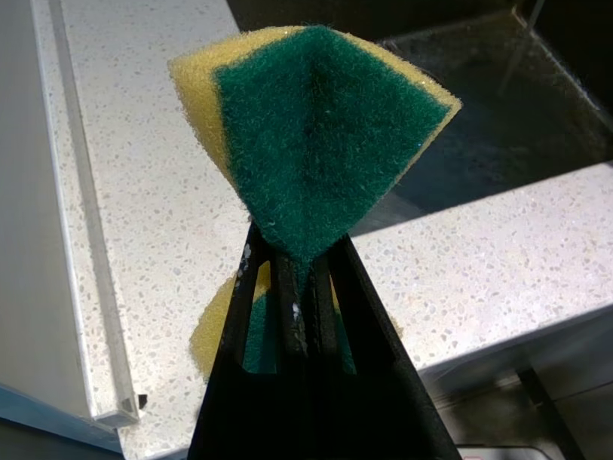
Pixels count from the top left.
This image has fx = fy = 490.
Next: depth of the surface at 483,72 minus depth of the surface at 47,305.
(A) 179.7 cm (B) 50.5 cm (C) 26.8 cm (D) 95.3 cm
=> (B) 50.5 cm
how far between the surface at 47,305 and the surface at 144,206
(A) 23.4 cm (B) 13.2 cm
=> (B) 13.2 cm
depth check: the surface at 29,315 vs the surface at 449,354, which is farther
(A) the surface at 449,354 (B) the surface at 29,315
=> (A) the surface at 449,354
What's the distance from my viewpoint to the surface at 402,35?
(A) 76.9 cm (B) 48.4 cm
=> (A) 76.9 cm
Distance, the surface at 29,315 to the surface at 449,354?
(A) 16.2 cm (B) 24.7 cm
=> (B) 24.7 cm
Pick the nearer of the surface at 32,235 and the surface at 144,206.
(A) the surface at 32,235 (B) the surface at 144,206
=> (A) the surface at 32,235
How far is it from the surface at 483,72 over to the surface at 402,35?
(A) 6.3 cm (B) 4.4 cm (C) 13.1 cm (D) 9.1 cm
=> (C) 13.1 cm
